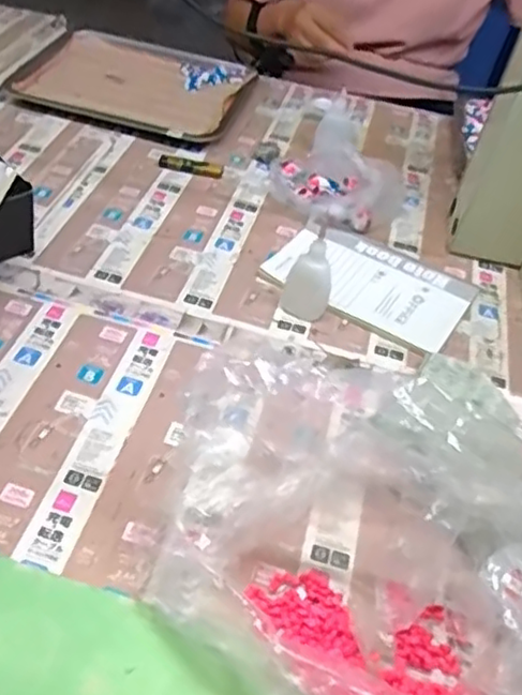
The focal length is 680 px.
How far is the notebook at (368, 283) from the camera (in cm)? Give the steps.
Edges: (283, 246), (457, 326)
Actual size ~ 20.1 cm
Apparent size = sqrt((457 - 283)**2 + (326 - 246)**2) = 192 px
Distance = focal length * actual size / apparent size = 680 * 20.1 / 192 = 71.2 cm
